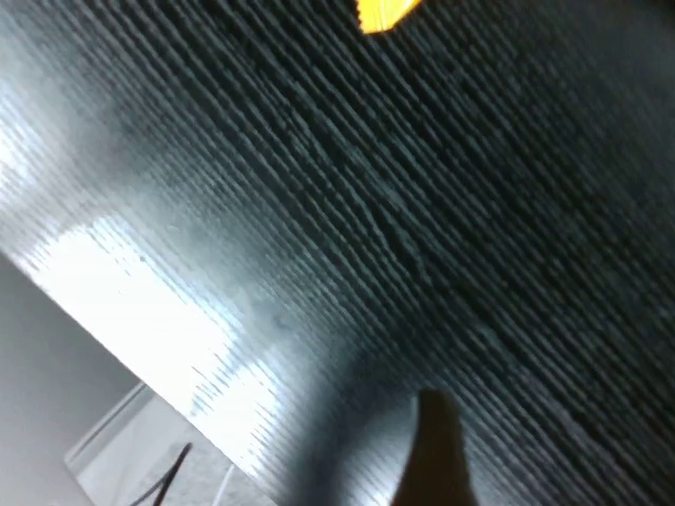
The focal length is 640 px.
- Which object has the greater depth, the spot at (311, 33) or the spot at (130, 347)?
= spot at (130, 347)
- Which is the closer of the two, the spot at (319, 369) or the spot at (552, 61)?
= spot at (552, 61)
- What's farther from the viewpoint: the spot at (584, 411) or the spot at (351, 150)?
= spot at (584, 411)
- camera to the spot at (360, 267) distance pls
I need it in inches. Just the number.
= 10.2
